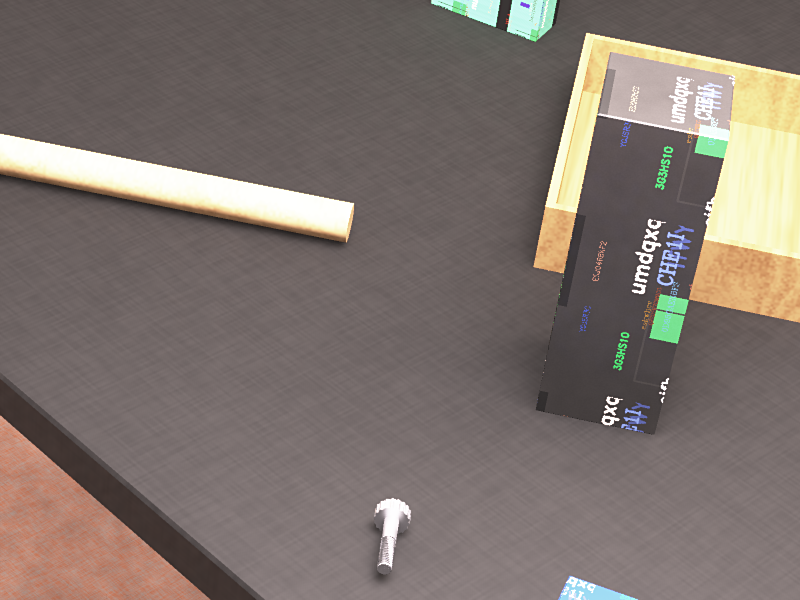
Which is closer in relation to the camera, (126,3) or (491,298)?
(491,298)

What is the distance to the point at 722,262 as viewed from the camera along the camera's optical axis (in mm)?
1326

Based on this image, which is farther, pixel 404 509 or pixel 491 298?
pixel 491 298

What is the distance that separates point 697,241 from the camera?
3.780 ft

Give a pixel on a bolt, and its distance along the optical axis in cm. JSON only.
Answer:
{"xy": [390, 525], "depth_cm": 112.1}

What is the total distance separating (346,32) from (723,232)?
33.4 cm

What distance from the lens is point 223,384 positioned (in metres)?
1.220

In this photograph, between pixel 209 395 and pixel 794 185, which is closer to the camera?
pixel 209 395

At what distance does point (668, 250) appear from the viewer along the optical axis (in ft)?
3.801

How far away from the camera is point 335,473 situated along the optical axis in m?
1.170

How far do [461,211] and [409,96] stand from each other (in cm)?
14.3

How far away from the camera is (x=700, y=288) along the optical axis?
1.340 m

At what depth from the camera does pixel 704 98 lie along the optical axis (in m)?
1.146

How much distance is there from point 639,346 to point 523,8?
455 mm

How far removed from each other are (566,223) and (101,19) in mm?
409

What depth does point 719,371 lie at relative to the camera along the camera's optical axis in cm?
128.9

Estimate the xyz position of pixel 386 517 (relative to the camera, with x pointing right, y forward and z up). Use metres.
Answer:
(-0.007, 1.128, -0.114)

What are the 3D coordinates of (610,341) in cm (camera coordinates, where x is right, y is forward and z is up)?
(11.8, 119.9, -2.3)
